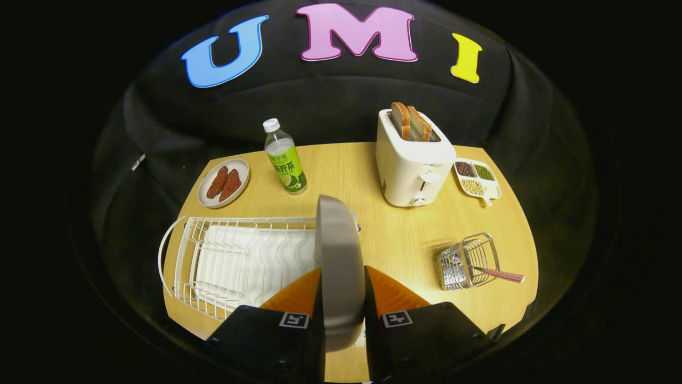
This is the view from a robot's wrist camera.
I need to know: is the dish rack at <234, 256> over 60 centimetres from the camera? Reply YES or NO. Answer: NO
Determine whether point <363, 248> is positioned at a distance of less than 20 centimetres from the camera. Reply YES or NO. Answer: NO
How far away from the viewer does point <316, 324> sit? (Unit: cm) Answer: 6.4 centimetres
